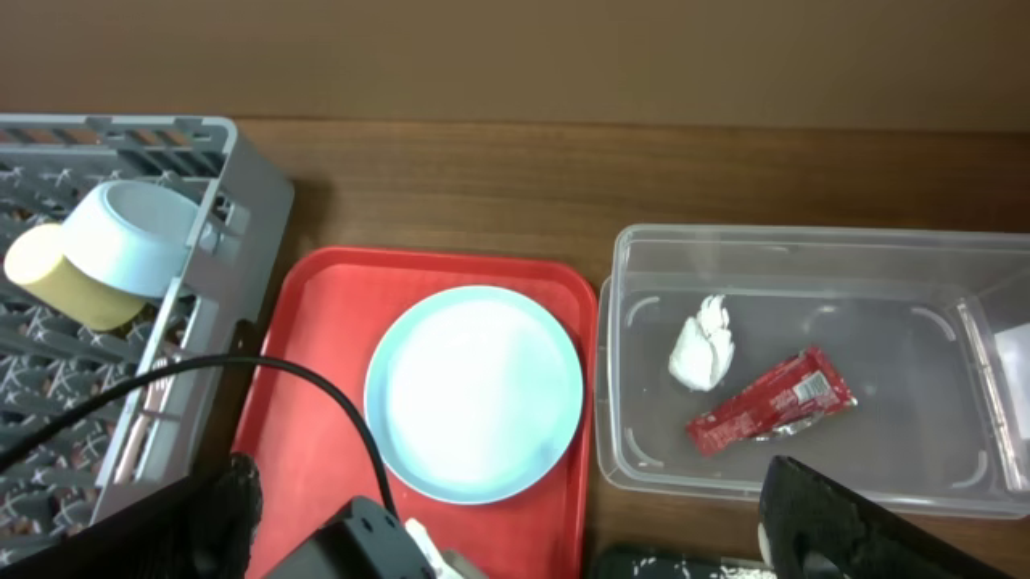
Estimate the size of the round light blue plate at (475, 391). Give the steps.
Actual span ≈ 18.4 cm
Edge pixels: (375, 439), (575, 349)
Span in the image = sqrt((575 - 375)^2 + (439 - 349)^2) = 219 px
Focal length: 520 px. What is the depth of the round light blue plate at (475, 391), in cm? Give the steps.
Depth = focal length * actual span / span in the image = 520 * 18.4 / 219 = 43.7 cm
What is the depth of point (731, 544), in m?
0.39
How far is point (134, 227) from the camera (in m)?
0.41
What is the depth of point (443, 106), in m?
0.57
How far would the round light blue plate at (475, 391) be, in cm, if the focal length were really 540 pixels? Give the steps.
Depth = focal length * actual span / span in the image = 540 * 18.4 / 219 = 45.4 cm
